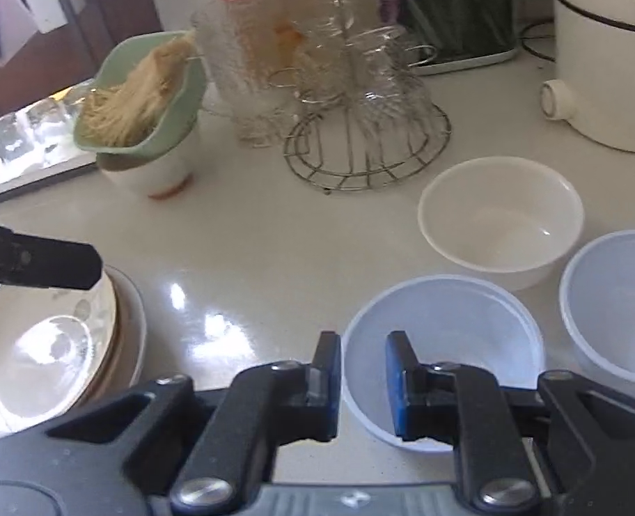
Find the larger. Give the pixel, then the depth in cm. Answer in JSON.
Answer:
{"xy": [461, 340], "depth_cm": 31.1}

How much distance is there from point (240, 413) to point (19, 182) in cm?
66.7

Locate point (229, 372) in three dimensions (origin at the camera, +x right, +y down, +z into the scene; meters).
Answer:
(-0.063, 0.082, 0.359)

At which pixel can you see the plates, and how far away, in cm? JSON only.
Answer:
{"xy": [30, 354], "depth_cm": 40.1}

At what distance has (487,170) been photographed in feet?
1.23

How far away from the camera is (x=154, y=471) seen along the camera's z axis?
0.07m

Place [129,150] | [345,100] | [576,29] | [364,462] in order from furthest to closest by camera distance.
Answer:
[345,100] > [129,150] > [576,29] > [364,462]

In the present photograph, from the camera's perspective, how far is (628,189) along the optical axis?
0.38m

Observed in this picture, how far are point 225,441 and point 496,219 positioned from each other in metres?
0.36

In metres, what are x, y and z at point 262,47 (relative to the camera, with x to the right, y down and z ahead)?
(-0.058, -0.211, 0.489)

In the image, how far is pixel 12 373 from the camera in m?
0.39

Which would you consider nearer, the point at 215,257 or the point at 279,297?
the point at 279,297

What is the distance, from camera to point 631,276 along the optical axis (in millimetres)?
304

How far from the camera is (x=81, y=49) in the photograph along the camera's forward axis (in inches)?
18.89

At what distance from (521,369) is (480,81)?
38.0cm

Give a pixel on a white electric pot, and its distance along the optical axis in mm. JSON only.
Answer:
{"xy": [629, 46], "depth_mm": 330}

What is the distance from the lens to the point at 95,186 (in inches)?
22.71

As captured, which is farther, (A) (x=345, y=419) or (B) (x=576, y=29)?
(B) (x=576, y=29)

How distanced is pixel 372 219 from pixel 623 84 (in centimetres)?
24.8

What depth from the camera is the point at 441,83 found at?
1.818 feet

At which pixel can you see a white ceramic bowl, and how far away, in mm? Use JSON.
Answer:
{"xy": [500, 220], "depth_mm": 387}
